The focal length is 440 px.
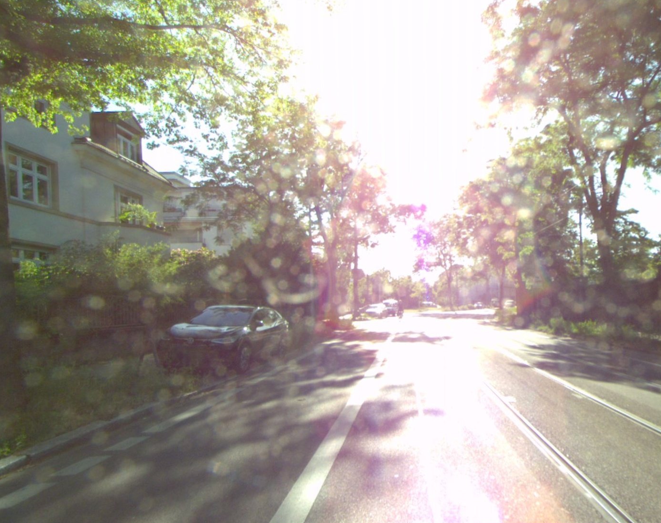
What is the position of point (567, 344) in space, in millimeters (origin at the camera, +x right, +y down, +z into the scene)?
(8999, 3068, 14812)

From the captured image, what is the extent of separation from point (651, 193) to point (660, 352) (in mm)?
9556

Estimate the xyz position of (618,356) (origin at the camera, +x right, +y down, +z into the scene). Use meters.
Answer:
(8.40, 2.69, 11.00)

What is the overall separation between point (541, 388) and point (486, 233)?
3535cm

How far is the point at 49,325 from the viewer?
37.9 ft

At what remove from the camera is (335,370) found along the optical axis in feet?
36.5

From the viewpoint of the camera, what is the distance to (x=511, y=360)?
1104cm

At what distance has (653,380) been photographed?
24.8ft

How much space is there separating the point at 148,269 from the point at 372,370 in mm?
13228

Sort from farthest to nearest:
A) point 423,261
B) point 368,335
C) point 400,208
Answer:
point 423,261 → point 400,208 → point 368,335

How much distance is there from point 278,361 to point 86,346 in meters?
4.65

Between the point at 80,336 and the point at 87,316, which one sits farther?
the point at 87,316

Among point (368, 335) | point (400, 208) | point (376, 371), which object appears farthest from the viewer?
point (400, 208)

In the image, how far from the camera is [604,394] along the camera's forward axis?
6.65 m

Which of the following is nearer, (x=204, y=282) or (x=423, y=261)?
(x=204, y=282)

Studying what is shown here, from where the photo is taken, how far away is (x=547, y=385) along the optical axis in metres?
7.52

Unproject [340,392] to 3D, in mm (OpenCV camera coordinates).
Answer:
(249, 2523, 8352)

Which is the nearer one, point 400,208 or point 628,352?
point 628,352

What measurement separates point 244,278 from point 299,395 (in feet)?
67.3

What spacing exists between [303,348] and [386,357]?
436 centimetres

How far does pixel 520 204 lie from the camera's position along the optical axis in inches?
915

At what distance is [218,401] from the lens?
8504 millimetres

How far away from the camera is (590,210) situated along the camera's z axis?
43.7 ft
